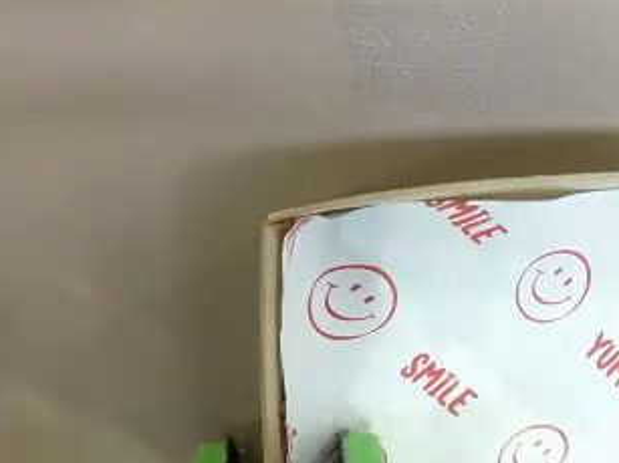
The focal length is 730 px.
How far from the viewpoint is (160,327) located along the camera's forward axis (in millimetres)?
149

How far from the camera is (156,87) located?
0.443 ft

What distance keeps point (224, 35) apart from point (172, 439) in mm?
88

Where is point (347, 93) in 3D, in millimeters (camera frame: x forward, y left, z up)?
(140, -7, 27)

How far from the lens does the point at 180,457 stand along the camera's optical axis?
0.16m

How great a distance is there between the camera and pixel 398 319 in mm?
150

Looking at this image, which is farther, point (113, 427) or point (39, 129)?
point (113, 427)

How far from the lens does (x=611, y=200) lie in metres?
0.14

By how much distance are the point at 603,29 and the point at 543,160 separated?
0.03m

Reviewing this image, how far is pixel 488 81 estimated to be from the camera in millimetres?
143

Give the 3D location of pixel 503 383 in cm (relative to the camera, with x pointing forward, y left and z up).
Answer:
(15.7, -4.3, -3.4)

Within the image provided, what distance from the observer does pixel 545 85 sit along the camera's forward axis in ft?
0.47

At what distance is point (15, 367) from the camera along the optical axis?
149mm

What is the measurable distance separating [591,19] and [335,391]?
0.314ft

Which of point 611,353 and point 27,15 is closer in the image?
point 27,15

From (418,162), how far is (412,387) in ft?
0.16

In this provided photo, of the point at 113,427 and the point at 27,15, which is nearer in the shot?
the point at 27,15

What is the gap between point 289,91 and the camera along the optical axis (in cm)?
13.8

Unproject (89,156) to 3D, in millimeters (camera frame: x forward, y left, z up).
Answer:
(138, 43, 15)

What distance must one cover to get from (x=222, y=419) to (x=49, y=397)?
3.9cm

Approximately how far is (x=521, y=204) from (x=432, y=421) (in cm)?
5.3
